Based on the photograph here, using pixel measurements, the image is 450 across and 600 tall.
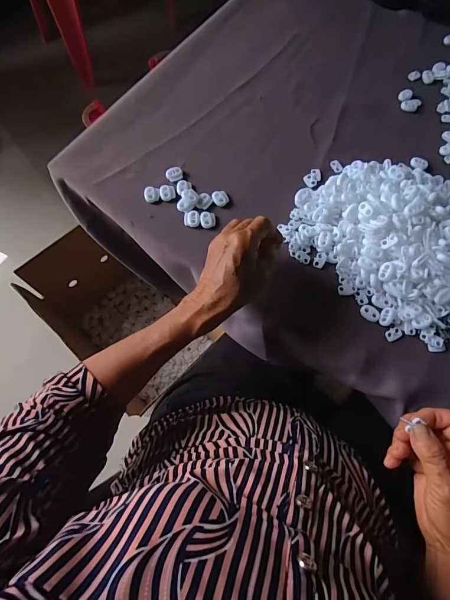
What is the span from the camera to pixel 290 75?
51.8cm

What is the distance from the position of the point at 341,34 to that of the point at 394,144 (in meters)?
0.220

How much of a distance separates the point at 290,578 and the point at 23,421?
0.751ft

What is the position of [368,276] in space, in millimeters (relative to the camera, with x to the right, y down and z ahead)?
(166, -28, 405)

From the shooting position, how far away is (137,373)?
340 mm

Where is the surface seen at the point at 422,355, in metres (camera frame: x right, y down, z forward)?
(0.221, 0.062, 0.391)

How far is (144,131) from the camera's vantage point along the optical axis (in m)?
0.490

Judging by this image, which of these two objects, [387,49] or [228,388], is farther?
[387,49]

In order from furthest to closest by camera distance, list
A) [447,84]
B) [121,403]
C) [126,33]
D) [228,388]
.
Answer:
[126,33] → [447,84] → [228,388] → [121,403]

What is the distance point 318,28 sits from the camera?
55.2 centimetres

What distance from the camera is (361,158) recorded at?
46.3cm

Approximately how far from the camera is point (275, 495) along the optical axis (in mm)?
272

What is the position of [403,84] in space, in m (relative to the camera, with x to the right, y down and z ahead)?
(0.268, -0.324, 0.525)

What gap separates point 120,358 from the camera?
0.331m

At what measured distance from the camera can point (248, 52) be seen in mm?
520

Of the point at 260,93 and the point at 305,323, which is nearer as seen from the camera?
the point at 305,323

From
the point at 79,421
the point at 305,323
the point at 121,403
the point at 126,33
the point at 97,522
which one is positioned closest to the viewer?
the point at 97,522

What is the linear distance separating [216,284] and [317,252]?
155 millimetres

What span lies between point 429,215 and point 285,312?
194mm

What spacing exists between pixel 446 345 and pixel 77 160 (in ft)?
1.666

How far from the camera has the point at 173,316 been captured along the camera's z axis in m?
0.346

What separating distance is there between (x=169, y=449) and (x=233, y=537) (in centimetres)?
16.2

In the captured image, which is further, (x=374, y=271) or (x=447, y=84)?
(x=447, y=84)
